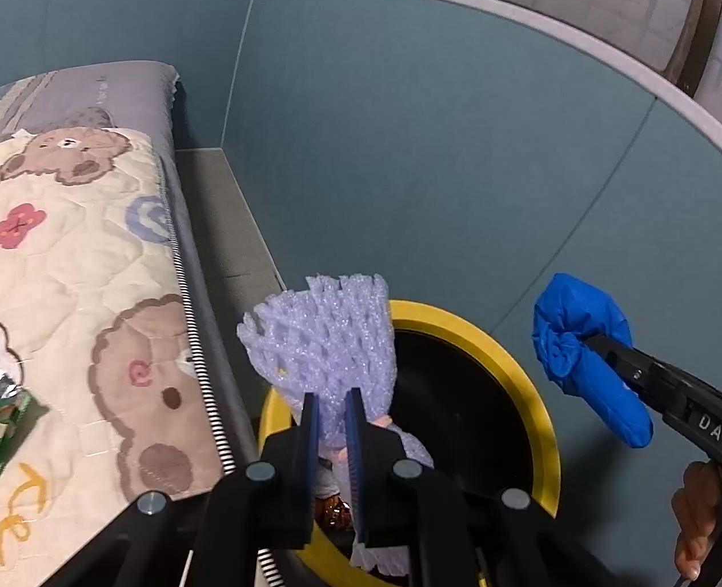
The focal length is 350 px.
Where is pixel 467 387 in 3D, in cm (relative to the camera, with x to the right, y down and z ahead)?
(11.7, 10.0, 36.0)

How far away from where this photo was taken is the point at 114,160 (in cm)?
38.2

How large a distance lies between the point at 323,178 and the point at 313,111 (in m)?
0.183

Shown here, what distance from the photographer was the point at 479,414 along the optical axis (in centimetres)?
35.4

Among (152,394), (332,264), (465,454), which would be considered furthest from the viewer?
(332,264)

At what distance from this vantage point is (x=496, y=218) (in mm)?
432

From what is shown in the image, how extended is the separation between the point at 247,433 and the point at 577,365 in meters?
0.253

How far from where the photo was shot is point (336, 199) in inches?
29.48

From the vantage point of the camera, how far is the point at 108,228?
0.994 ft

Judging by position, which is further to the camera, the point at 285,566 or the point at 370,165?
the point at 370,165

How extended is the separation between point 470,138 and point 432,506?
0.479 metres

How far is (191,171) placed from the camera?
1332mm

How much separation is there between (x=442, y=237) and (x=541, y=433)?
31.8 cm

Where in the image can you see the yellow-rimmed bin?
[495, 351]

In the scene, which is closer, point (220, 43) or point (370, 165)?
point (370, 165)

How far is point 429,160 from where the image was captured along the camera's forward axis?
51.2cm

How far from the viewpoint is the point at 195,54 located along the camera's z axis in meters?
1.113

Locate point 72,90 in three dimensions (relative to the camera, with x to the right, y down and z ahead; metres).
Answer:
(-0.826, -0.633, 0.636)

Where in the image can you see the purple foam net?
[324, 345]

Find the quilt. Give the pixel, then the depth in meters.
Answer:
(61, 271), 0.249 meters
